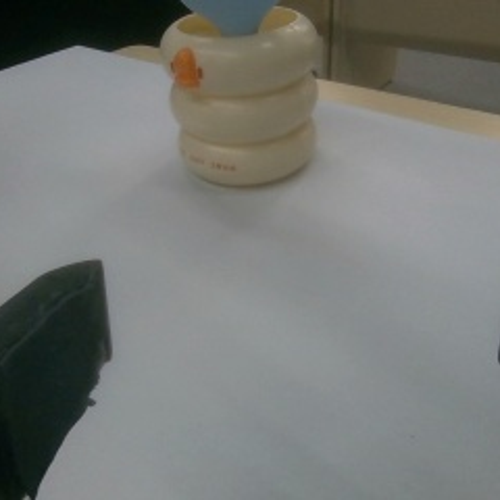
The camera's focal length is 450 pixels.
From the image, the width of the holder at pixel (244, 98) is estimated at 0.097 metres.
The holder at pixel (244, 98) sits 0.280 metres from the camera.
